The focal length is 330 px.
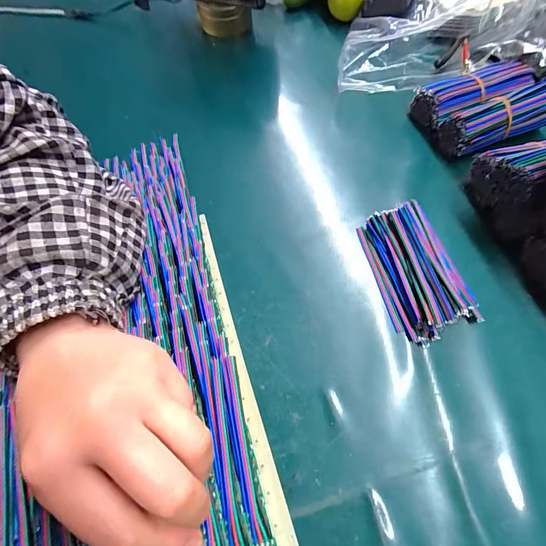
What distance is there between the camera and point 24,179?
0.230m

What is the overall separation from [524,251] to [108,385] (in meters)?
0.302

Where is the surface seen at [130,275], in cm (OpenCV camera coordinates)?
(-9.7, 0.2, 22.7)

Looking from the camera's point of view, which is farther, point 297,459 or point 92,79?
point 92,79

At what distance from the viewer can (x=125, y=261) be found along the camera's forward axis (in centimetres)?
21.9

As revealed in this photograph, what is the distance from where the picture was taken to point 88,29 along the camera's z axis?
1.480 feet

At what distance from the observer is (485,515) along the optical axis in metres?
0.205

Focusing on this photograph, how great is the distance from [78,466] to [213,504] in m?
0.085

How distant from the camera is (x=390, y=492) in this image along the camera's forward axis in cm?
21.3

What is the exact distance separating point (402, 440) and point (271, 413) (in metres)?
0.090

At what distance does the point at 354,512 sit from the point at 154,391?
15.5 cm

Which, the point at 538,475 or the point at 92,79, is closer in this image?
the point at 538,475

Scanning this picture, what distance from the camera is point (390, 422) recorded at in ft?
0.756

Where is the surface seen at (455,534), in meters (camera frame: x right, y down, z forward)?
(0.110, 0.158, 0.201)

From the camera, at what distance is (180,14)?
0.414 meters

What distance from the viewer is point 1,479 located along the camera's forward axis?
0.629 ft

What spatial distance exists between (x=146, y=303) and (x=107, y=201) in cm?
7.7

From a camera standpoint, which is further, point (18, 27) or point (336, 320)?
point (18, 27)

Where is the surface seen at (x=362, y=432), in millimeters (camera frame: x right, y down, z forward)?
(61, 110, 229)

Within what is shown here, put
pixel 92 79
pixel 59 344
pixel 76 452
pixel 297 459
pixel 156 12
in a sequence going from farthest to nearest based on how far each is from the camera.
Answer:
pixel 92 79, pixel 156 12, pixel 297 459, pixel 59 344, pixel 76 452

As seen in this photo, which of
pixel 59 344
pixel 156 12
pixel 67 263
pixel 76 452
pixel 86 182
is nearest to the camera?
pixel 76 452

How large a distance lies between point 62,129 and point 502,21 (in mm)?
438

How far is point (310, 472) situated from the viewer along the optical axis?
0.220m
